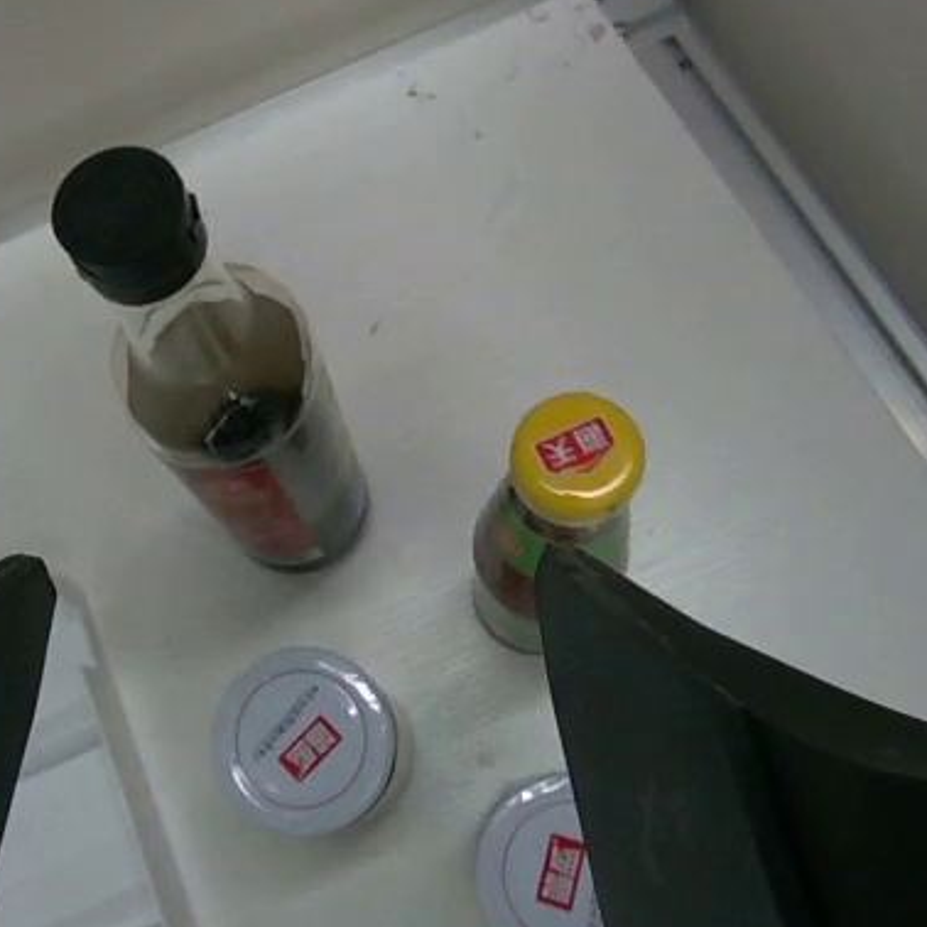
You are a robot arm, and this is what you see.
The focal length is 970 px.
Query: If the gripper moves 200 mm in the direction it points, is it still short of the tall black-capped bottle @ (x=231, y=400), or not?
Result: No.
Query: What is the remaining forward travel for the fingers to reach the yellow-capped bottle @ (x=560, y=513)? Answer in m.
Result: 0.063 m.
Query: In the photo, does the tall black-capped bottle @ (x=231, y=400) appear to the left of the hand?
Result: Yes.
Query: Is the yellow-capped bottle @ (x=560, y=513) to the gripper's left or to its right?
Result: Right.
